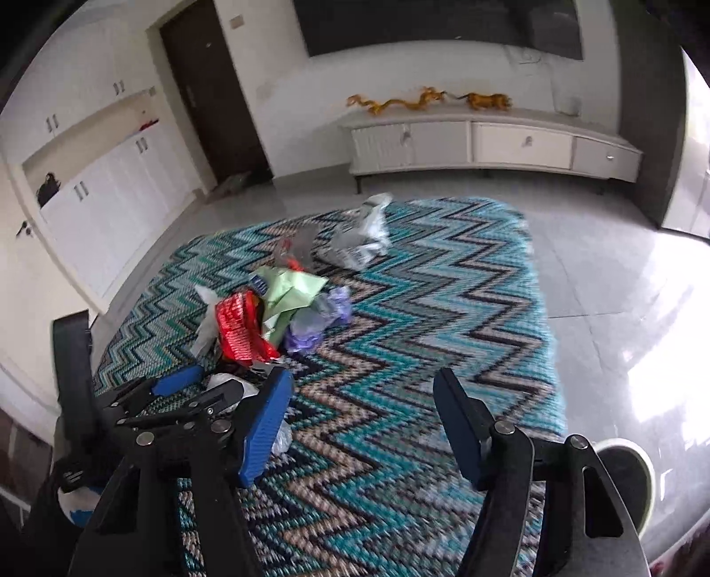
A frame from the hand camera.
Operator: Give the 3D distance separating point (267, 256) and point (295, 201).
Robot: Close to 128.5 centimeters.
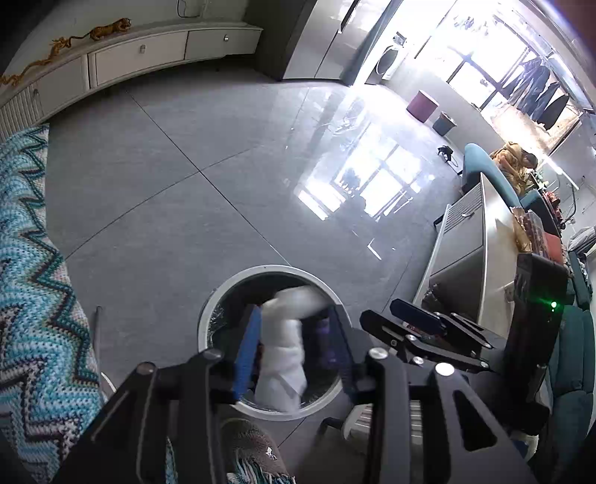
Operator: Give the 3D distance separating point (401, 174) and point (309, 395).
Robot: Close to 130.2 centimeters.
